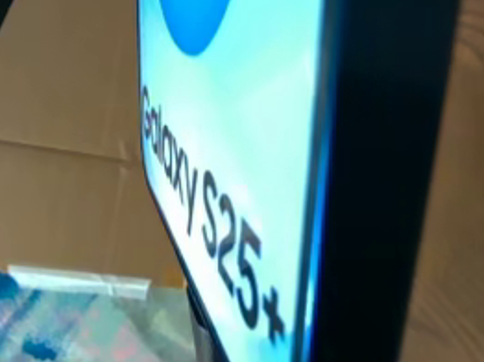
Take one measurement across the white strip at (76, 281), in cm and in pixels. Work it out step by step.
Real size ~ 22.9 cm
Edge pixels: (11, 275), (149, 289)
Apparent size = sqrt((149 - 11)**2 + (289 - 275)**2) = 139 px
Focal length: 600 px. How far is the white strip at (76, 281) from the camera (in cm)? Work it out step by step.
Depth = focal length * real size / apparent size = 600 * 22.9 / 139 = 98.8 cm
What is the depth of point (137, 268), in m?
1.02
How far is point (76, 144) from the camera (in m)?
0.92
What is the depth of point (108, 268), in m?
1.01
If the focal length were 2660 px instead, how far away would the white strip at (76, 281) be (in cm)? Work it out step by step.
Depth = focal length * real size / apparent size = 2660 * 22.9 / 139 = 438.2 cm
